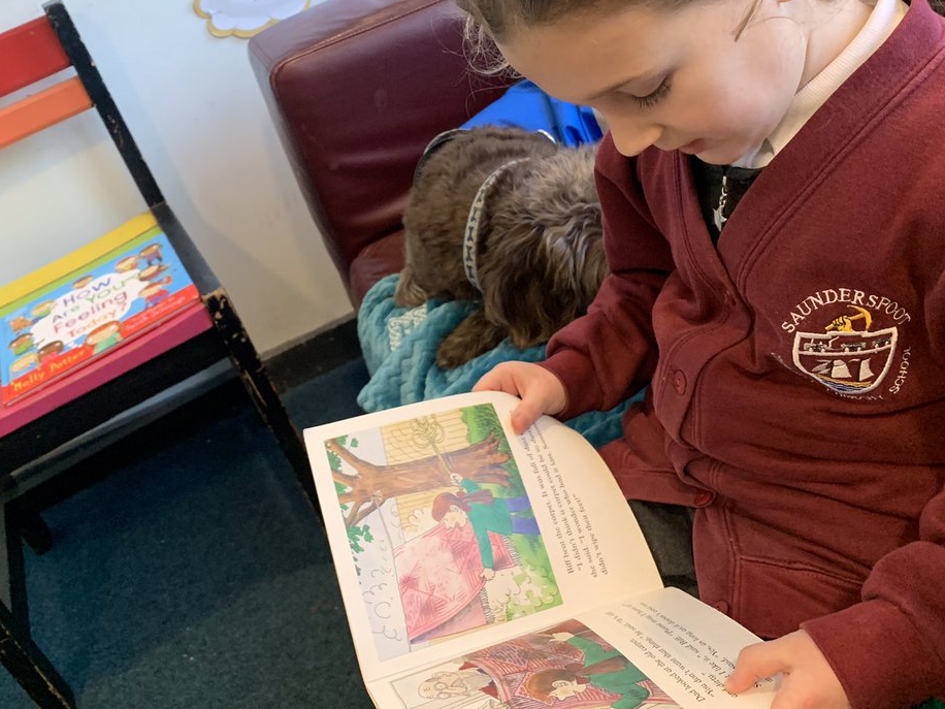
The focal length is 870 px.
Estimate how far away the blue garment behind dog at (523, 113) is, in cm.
141.1
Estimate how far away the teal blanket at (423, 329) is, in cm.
124.3
